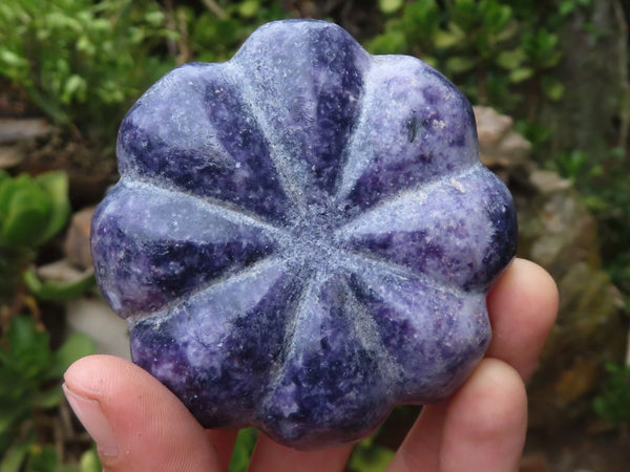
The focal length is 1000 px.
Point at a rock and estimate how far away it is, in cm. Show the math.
Pixel: (302, 235)
Endpoints: (243, 46), (369, 430)
Size in pixels = √((369 − 243)² + (430 − 46)²) = 404 px
Actual size ≈ 7.2 cm
Depth = focal length × actual size ÷ size in pixels = 1000 × 7.2 ÷ 404 = 17.8 cm
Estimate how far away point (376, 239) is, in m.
0.177
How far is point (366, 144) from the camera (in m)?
0.179
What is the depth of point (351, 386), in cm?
17.4
